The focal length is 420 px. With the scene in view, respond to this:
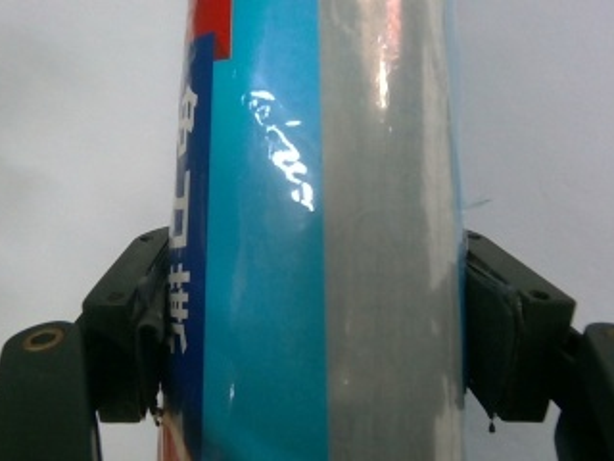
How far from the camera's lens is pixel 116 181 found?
0.203 m

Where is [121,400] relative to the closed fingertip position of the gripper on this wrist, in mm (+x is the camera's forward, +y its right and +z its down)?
(-46, -29, 22)

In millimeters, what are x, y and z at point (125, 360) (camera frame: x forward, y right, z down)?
(65, -29, 21)

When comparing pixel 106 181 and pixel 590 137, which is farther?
pixel 106 181

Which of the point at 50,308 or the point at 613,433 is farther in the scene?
the point at 50,308

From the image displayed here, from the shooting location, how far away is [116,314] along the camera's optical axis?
0.063 meters

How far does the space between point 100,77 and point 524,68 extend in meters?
0.196

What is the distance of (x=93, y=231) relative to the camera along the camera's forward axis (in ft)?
0.670

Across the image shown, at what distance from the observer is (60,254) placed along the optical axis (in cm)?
20.9

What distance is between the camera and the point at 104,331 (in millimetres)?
64

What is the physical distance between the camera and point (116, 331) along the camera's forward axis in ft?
0.209

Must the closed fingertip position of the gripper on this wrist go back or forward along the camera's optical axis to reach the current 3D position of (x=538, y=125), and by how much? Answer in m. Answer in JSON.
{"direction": "forward", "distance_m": 0.041}

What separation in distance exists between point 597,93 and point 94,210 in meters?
0.217

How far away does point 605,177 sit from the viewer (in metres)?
0.147

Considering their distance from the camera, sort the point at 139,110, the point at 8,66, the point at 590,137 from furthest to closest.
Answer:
1. the point at 8,66
2. the point at 139,110
3. the point at 590,137

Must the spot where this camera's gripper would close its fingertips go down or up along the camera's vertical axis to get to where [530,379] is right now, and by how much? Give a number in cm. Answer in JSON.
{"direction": "down", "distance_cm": 1.8}

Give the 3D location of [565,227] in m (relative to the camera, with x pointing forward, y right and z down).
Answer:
(0.149, 0.087, -0.001)

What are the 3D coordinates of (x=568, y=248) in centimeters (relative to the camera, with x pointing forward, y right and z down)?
(14.8, 8.7, 0.6)

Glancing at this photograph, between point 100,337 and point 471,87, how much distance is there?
15.2cm

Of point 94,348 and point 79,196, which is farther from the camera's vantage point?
point 79,196

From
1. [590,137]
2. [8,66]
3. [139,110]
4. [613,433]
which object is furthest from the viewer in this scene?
[8,66]

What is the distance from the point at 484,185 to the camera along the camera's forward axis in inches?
6.16

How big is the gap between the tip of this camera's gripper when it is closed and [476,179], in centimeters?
8.1

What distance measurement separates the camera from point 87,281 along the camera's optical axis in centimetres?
20.3

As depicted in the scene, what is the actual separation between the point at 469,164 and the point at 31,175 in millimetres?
221

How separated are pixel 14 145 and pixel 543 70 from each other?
0.858ft

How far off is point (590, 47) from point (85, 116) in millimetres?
223
